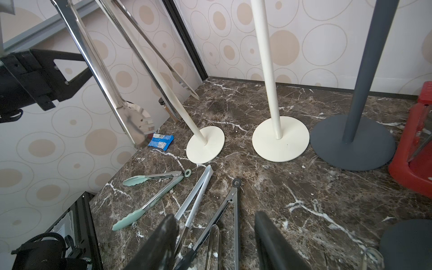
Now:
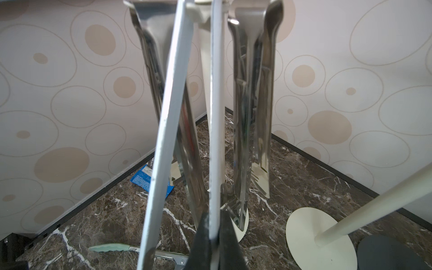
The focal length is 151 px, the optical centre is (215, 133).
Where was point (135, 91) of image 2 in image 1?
[132, 80]
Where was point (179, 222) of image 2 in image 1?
[177, 157]
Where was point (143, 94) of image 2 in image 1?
[138, 82]
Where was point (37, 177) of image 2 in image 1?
[88, 151]
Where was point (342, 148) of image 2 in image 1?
[300, 61]
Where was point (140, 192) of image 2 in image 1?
[152, 149]
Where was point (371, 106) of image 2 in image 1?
[297, 9]
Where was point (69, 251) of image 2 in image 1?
[114, 191]
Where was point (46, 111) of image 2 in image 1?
[81, 105]
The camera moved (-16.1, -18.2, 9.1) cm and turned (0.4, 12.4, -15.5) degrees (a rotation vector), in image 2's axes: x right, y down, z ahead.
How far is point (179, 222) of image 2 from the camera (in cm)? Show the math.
Same point in image 1: (177, 157)
Lens distortion: small, but non-square pixels can throw off triangulation
Depth ≈ 38.2 cm
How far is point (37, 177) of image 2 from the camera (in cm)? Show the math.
Same point in image 1: (88, 151)
Lens distortion: small
Without the rotation = (88, 151) rotated by (-0.4, -12.4, 15.5) degrees = (18, 108)
Shift in y = 108 - 177 = -69 px
Pixels from centre = 108 - 133 = -25 px
Depth = (focal length * move down - pixels from centre * move ahead) / shift = (151 * (-18.2) - (-25) * 9.1) / (-69) = (-2748.2 - (-227.5)) / (-69) = -2520.7 / (-69) = 36.5 cm
